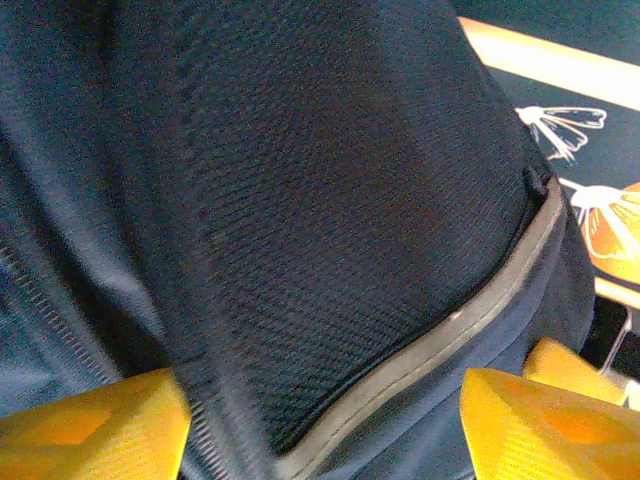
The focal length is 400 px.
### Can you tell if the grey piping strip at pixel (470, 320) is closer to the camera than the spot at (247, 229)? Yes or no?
no

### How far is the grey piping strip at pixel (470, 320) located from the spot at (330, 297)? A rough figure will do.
4 centimetres

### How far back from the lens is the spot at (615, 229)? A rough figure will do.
56 centimetres

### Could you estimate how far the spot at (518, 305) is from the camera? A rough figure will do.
12 centimetres

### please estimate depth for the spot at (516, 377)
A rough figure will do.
8 centimetres

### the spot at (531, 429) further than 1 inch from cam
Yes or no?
yes

